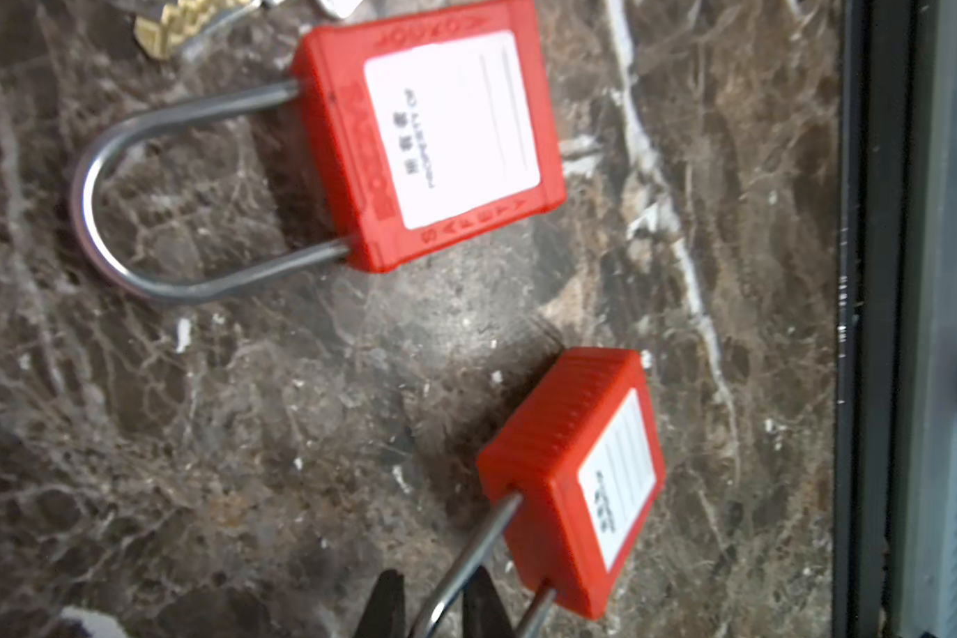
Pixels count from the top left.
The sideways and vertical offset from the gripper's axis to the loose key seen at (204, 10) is 2 inches left and 4 inches up.
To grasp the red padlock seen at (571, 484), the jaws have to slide right.
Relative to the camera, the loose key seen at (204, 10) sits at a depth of 3 inches.
